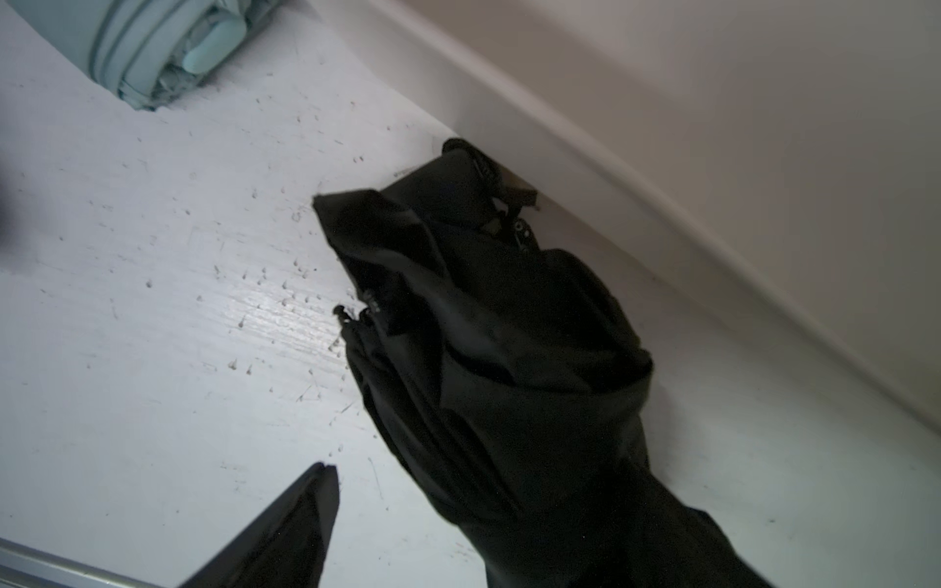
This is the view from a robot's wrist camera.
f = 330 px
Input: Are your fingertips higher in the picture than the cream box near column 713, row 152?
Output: no
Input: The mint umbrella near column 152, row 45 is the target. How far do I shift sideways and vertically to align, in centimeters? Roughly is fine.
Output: left by 9 / up by 10
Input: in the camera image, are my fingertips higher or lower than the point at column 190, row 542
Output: higher
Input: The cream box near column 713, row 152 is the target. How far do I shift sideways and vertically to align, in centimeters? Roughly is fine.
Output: right by 9 / up by 8
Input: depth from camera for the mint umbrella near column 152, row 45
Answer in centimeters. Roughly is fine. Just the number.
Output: 9
